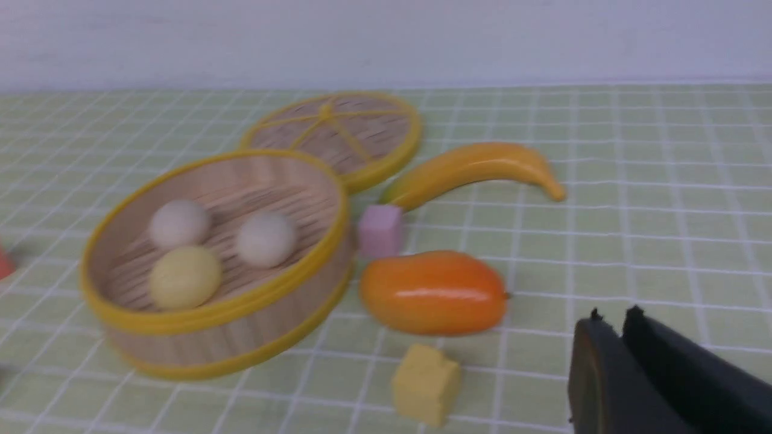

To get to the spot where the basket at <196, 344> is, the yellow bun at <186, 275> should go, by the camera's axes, 20mm to the right, 48mm down and 30mm back.
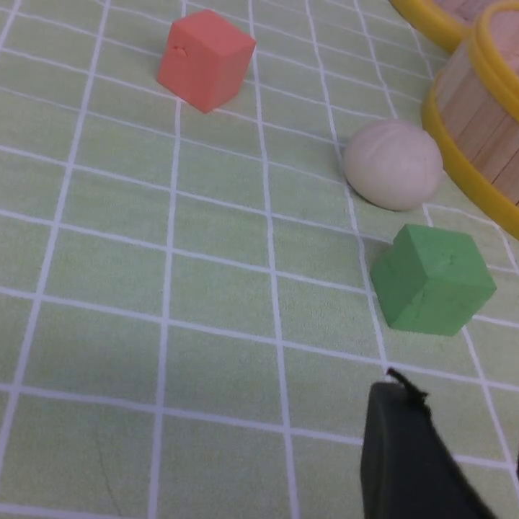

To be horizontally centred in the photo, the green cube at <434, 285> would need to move left.
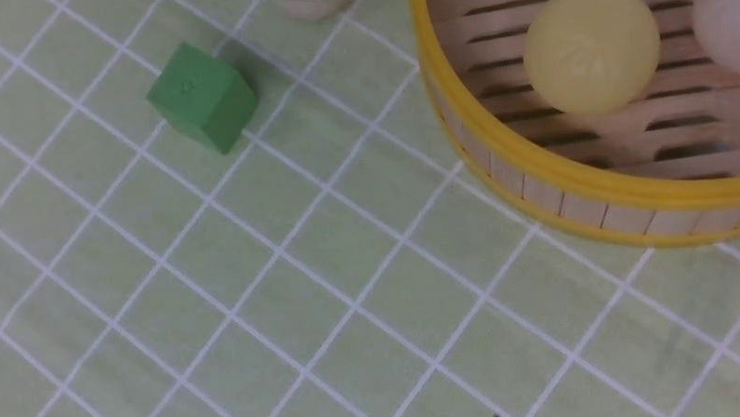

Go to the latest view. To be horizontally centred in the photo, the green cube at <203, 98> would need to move right.
